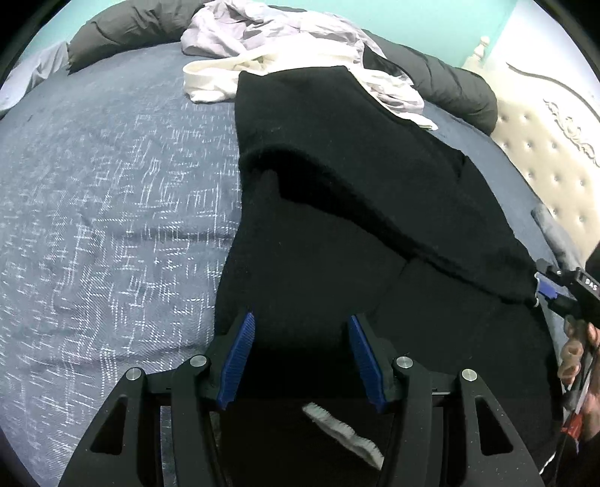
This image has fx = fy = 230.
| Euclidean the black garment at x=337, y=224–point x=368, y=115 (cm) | 19.5 |
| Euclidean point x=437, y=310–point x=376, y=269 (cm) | 5.7 |
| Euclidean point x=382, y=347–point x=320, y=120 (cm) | 21.2 |
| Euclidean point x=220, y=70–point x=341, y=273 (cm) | 27.2 |
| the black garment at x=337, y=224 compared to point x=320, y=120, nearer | black garment at x=337, y=224 |
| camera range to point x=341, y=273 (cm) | 13.7 |
